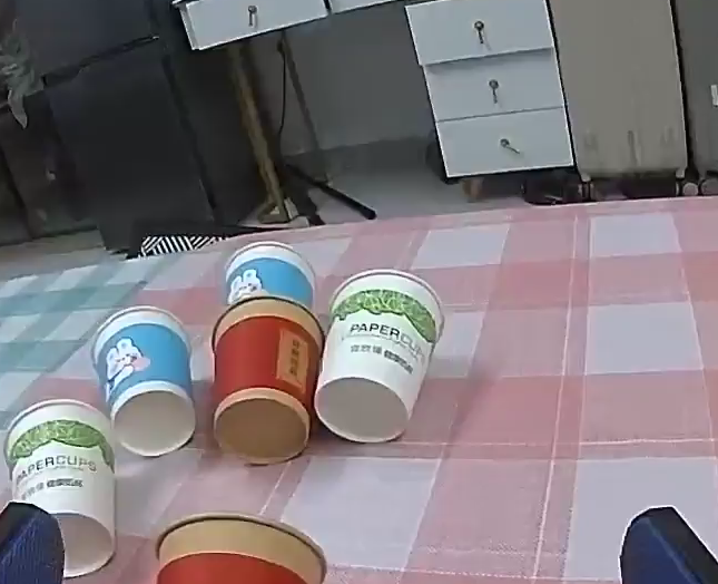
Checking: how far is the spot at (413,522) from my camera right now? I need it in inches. 13.0 inches
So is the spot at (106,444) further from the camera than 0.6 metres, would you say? nope
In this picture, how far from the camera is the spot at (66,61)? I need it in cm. 206.7 centimetres
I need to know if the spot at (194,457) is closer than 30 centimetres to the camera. nope
